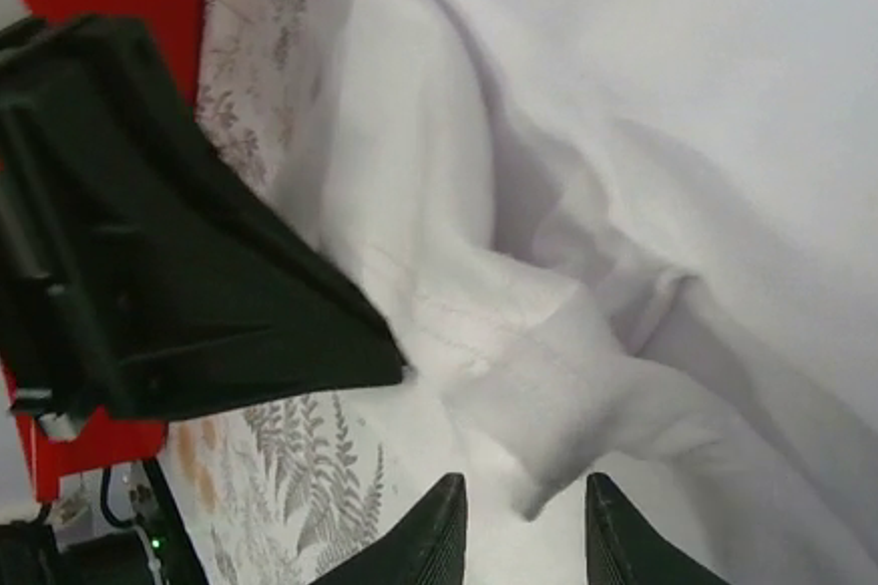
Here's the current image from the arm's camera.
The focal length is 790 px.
- teleop check: sideways distance from claw to the white cloth @ (768, 198), in cm?
- Should be 4.6 centimeters right.
- Along the gripper's axis, how far is the white cloth @ (768, 198) ahead of the jaws, in cm?
- It's 4.2 centimeters.
